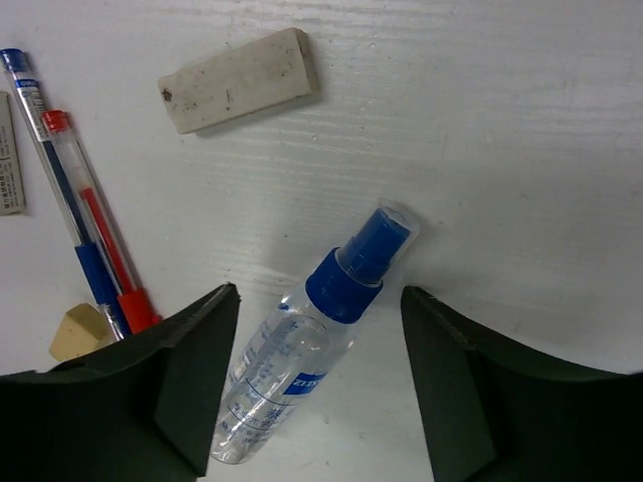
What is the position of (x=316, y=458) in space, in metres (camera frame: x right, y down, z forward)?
(0.000, 0.107, 0.192)

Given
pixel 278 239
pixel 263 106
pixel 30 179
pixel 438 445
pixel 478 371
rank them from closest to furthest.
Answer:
pixel 478 371, pixel 438 445, pixel 263 106, pixel 278 239, pixel 30 179

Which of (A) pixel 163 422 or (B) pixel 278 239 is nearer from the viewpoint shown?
(A) pixel 163 422

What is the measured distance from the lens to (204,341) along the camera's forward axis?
0.361 feet

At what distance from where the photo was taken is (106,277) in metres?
0.18

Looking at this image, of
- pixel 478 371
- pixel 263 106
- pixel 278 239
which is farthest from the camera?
pixel 278 239

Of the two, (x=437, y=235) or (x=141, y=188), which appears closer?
(x=437, y=235)

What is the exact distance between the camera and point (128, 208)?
0.17 metres

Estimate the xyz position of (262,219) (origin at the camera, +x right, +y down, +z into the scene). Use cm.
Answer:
(-2.2, -0.8, 15.6)

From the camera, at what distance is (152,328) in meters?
0.10

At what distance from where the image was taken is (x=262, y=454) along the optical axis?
0.661ft

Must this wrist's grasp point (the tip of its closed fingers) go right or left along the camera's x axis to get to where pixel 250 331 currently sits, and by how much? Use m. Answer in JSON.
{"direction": "left", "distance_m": 0.030}

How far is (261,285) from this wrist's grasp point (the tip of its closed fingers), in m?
0.03

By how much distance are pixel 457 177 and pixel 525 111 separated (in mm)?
27

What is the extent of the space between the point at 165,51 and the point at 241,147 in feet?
0.14

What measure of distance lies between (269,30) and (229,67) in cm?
1.9

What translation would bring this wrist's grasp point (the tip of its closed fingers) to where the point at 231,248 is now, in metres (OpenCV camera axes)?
(-0.036, -0.017, 0.016)

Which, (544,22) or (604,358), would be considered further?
(604,358)

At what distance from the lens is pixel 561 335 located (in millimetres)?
139

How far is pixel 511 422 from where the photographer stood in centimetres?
6.3

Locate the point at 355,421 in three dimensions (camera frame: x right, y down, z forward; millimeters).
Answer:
(17, 82, 177)

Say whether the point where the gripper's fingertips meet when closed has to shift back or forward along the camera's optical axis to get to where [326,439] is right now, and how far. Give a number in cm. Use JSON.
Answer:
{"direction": "forward", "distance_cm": 3.7}

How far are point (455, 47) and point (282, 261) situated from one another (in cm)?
9.7

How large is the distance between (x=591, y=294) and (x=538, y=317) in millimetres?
18

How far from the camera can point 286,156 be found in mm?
145

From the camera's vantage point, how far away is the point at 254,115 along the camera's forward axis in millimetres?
143

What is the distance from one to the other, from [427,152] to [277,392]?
10.1 centimetres
